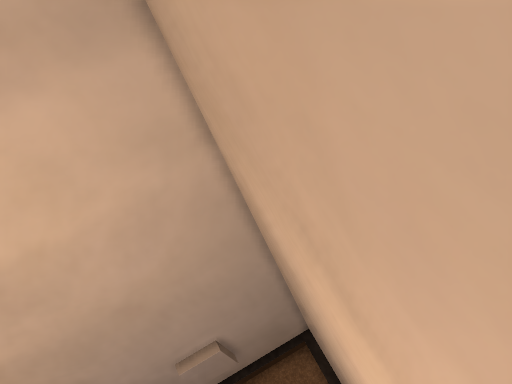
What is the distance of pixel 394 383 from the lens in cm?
33.9

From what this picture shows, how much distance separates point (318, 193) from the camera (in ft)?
0.732

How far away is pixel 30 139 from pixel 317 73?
67.8 centimetres

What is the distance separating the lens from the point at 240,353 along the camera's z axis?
195.6 cm

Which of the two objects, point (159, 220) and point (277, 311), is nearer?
point (159, 220)

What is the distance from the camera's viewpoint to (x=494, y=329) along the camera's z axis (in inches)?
4.38

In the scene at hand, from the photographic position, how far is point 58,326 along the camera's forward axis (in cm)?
112.2

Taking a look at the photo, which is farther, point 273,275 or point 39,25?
point 273,275

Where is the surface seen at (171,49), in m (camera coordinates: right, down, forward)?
(-0.126, -0.213, 0.662)

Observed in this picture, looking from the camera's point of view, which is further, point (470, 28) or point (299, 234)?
point (299, 234)

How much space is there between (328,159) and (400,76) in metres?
0.084

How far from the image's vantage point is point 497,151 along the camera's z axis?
72 millimetres

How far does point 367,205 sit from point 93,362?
1.415 m

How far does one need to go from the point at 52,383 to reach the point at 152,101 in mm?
1031

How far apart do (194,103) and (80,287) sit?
0.548 m

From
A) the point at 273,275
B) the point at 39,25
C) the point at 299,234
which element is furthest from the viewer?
the point at 273,275

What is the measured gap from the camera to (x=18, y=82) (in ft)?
2.040

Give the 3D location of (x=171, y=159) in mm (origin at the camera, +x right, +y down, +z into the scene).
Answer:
(-167, -64, 874)

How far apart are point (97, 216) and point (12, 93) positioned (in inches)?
12.87

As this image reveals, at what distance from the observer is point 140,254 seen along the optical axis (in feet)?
3.476

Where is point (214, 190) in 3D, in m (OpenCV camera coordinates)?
(-0.095, -0.003, 1.011)

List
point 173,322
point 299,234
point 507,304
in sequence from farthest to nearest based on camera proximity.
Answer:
1. point 173,322
2. point 299,234
3. point 507,304

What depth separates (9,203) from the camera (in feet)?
2.521
